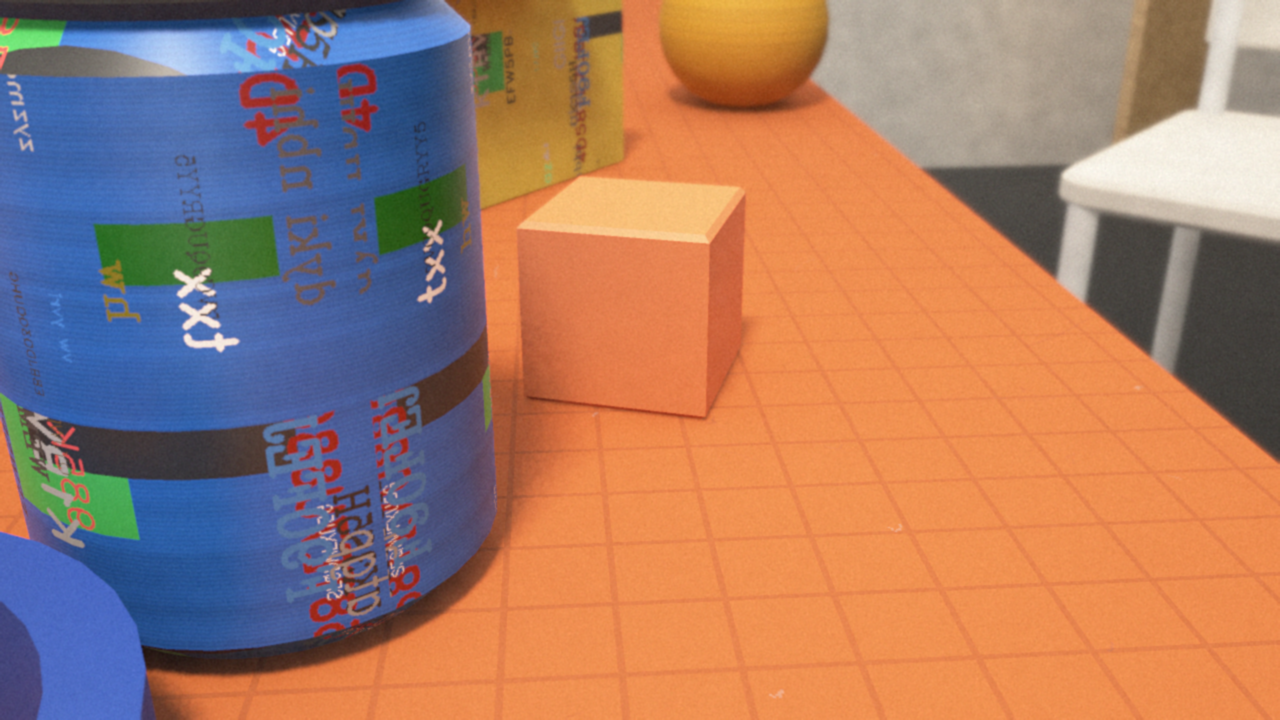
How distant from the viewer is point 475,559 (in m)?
0.179

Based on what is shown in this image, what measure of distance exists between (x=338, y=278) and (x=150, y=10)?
35mm

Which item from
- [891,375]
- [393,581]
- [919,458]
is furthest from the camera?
[891,375]

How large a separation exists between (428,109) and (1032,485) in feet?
0.400

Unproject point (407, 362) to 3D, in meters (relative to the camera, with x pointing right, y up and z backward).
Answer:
(-0.029, 0.000, -0.147)

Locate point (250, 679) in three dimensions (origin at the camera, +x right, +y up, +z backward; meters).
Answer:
(-0.051, -0.042, -0.153)

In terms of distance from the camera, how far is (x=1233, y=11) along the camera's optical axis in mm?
1293

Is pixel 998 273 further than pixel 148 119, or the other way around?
pixel 998 273

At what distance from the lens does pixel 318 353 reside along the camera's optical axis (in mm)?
138

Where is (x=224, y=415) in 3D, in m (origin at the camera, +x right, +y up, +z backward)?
(-0.049, -0.007, -0.137)

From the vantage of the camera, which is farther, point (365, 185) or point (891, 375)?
point (891, 375)

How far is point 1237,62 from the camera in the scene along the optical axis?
116.59 inches

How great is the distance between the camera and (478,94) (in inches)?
13.52

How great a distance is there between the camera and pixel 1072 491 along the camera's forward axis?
0.651 feet

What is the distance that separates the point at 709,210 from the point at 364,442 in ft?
0.327

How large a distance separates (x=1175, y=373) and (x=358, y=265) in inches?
73.62

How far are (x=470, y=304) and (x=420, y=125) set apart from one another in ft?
0.092

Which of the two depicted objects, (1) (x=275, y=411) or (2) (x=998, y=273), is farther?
(2) (x=998, y=273)

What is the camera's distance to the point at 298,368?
5.42 inches

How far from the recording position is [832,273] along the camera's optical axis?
303 millimetres

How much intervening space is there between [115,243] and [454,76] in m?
0.045

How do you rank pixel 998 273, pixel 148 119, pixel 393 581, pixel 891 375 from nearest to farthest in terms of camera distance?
pixel 148 119, pixel 393 581, pixel 891 375, pixel 998 273

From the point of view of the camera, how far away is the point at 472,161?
0.156 m
